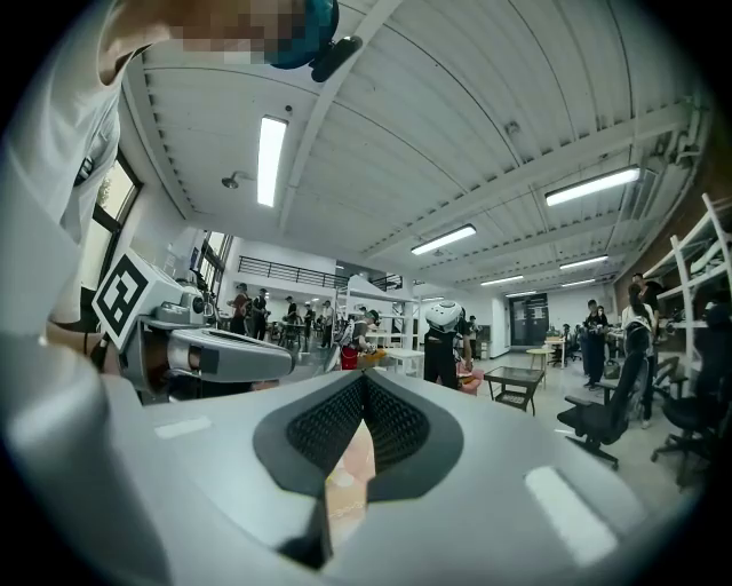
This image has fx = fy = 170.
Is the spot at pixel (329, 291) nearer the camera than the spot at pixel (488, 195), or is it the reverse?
The spot at pixel (488, 195)
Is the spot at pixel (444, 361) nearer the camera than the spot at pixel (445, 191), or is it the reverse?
The spot at pixel (444, 361)
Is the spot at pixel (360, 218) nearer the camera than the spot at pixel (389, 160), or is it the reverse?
The spot at pixel (389, 160)
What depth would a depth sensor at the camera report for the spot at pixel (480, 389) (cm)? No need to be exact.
262 cm
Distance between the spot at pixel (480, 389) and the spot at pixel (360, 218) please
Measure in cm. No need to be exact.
382 cm
